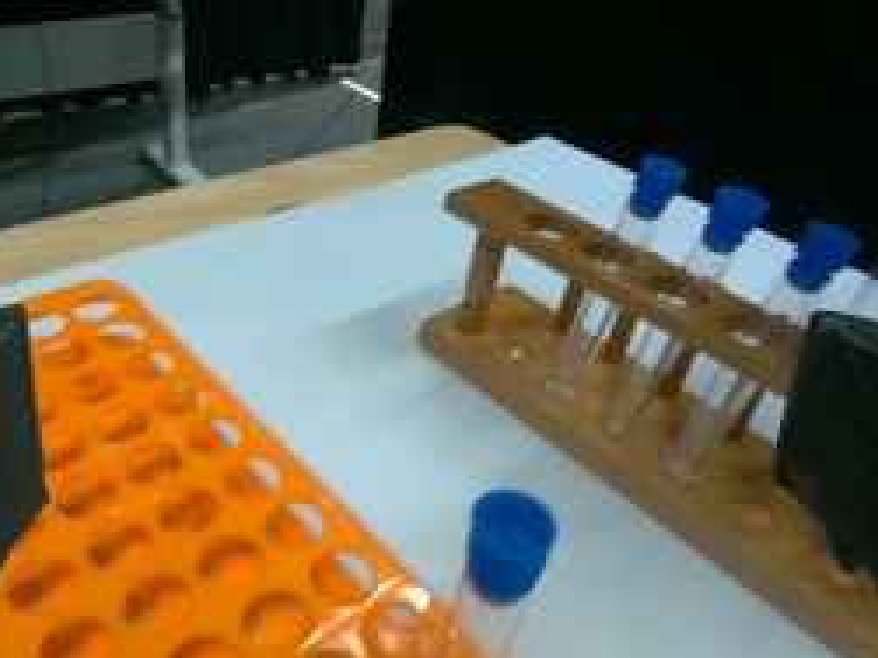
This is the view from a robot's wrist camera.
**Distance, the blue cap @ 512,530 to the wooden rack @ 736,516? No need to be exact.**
7 inches.

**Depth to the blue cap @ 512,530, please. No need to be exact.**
6 inches.

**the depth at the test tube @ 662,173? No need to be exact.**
11 inches.

